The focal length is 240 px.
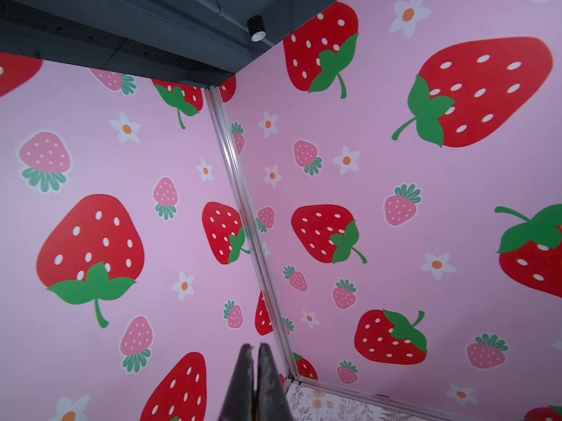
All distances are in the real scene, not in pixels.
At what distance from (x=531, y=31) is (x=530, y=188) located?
236mm

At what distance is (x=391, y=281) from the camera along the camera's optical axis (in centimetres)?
62.1

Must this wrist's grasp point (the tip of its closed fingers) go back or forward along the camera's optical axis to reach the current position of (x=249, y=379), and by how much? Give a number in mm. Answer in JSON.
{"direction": "back", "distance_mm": 21}

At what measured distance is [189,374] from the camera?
511 mm

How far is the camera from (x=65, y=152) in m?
0.373

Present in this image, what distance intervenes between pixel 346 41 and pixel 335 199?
32.2 centimetres

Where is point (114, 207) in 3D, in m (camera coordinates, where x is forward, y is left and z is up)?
(0.428, 0.326, 0.005)

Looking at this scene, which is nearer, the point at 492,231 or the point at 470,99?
the point at 470,99

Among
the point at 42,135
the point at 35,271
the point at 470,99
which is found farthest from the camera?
the point at 470,99

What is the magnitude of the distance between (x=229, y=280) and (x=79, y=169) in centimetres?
43.6

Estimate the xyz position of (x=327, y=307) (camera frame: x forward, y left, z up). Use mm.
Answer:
(725, -137, -278)

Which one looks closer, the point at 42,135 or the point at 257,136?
the point at 42,135

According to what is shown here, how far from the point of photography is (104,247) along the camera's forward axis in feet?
1.319

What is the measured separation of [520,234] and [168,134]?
0.760 meters

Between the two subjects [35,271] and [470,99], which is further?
[470,99]

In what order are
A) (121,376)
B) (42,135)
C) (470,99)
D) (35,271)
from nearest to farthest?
(35,271) → (42,135) → (121,376) → (470,99)

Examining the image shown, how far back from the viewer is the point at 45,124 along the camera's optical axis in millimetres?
355

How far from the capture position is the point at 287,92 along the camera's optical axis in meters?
0.606

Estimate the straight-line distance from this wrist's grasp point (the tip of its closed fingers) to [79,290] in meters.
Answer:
0.433

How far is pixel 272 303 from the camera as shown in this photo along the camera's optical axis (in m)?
0.799

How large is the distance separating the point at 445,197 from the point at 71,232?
0.713 meters

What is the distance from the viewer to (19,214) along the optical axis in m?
0.311

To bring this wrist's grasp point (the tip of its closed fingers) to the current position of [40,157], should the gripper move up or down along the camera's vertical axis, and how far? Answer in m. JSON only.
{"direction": "up", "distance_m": 0.136}

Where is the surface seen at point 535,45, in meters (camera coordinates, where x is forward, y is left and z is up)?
(0.424, -0.391, 0.239)

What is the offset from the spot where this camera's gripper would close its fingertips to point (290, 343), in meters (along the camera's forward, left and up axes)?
(0.747, -0.041, -0.397)

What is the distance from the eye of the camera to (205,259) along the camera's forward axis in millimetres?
601

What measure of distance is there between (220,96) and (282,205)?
35.5 centimetres
